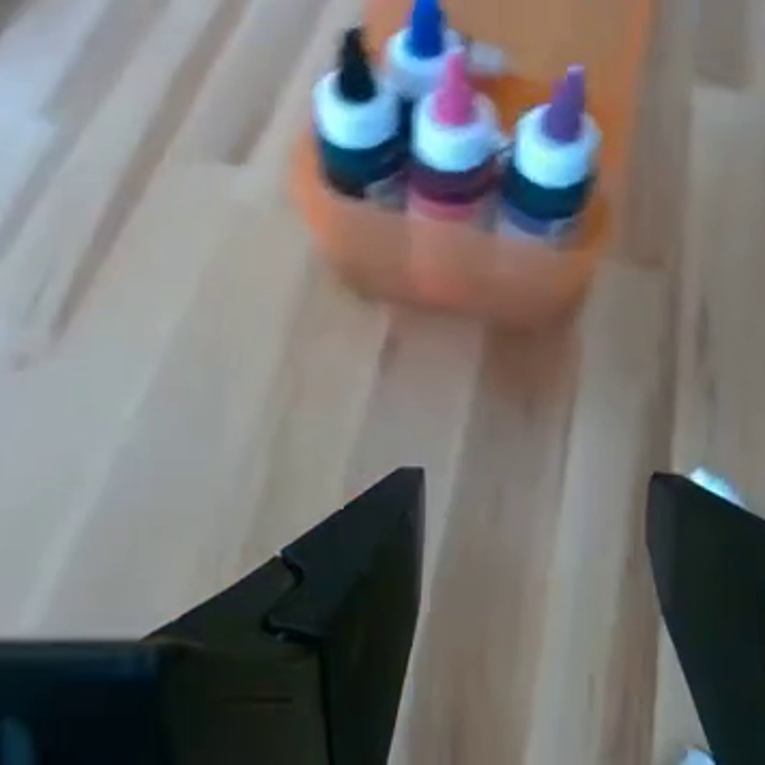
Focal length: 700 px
fingertip-to-white cap at x=355, y=123 lateral offset: 56 mm to the left
the white cap at x=355, y=123 above/below tool axis (wrist cam): 59 mm up
the white cap at x=355, y=123 offset from fingertips along pointing direction: 164 mm
